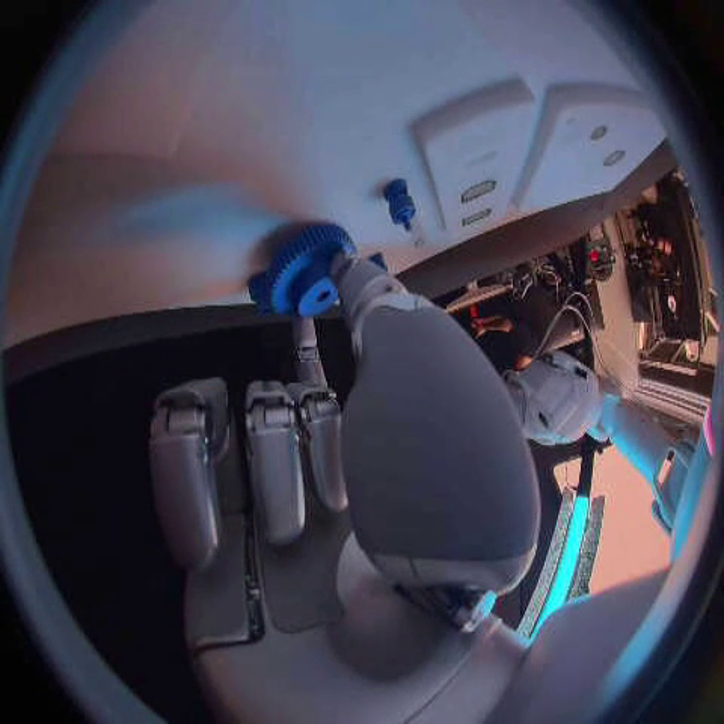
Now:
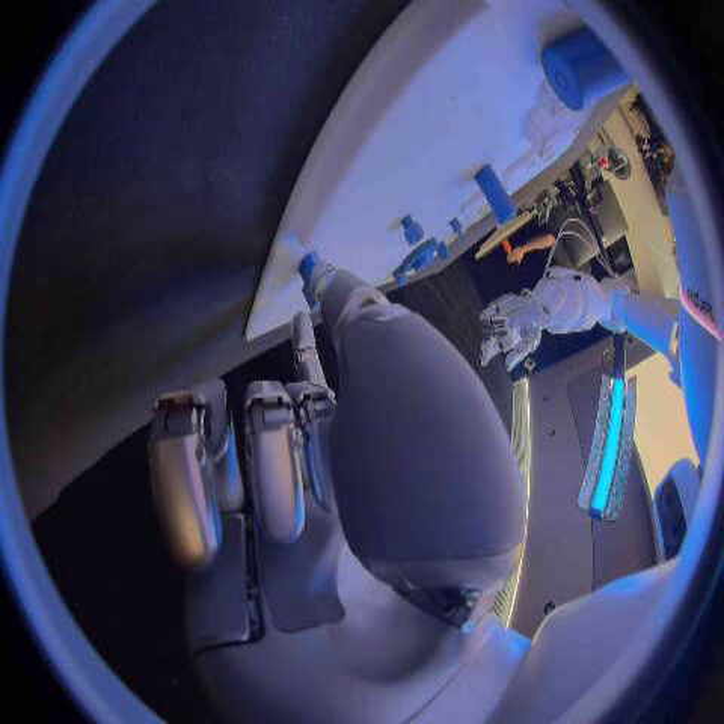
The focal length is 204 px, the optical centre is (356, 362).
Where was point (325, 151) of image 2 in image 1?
out of view
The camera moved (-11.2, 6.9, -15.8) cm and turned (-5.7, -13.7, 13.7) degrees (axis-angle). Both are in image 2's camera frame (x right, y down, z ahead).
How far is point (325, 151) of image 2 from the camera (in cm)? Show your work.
Match in image 1: out of view, so can't triangulate
Estimated depth ≈ 6.3 cm
